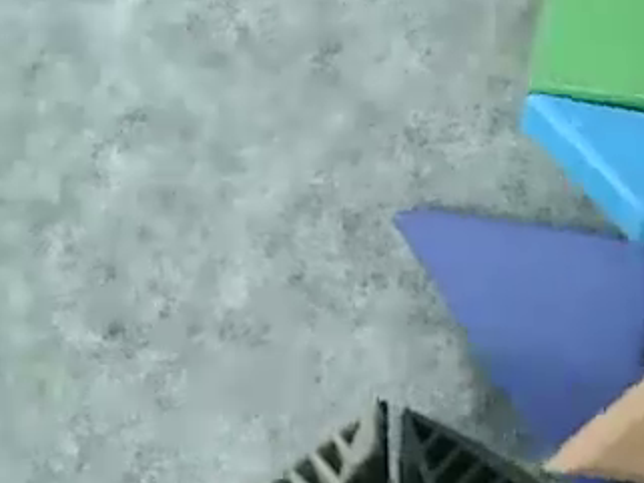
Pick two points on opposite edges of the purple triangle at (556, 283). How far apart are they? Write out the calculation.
Actual span ≈ 2.8 cm
Edges: (468, 336), (625, 242)
Span in the image = √((625 - 468)² + (336 - 242)²) = 183 px
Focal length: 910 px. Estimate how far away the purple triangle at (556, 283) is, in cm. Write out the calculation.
Distance from the camera = focal length × actual span / span in the image = 910 × 2.8 / 183 = 13.9 cm
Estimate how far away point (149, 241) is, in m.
0.152
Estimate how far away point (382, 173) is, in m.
0.149
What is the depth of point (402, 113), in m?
0.150
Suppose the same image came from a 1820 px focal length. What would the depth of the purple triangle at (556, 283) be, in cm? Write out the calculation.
Distance from the camera = focal length × actual span / span in the image = 1820 × 2.8 / 183 = 27.8 cm
